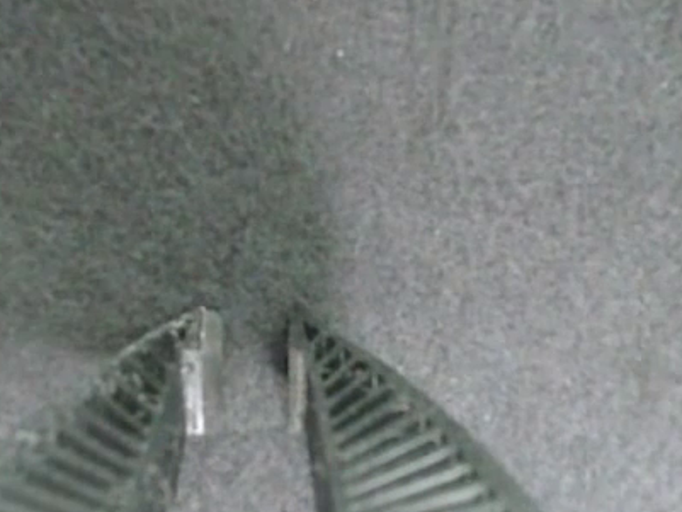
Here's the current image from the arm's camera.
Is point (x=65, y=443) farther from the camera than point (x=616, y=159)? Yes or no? No
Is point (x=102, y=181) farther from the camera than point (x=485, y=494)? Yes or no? Yes
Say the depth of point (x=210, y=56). Approx. 12.6 cm
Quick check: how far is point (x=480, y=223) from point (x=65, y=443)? Approx. 8.3 cm
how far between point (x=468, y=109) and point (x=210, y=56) Approx. 4.7 cm
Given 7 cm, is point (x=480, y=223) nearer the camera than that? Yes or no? No
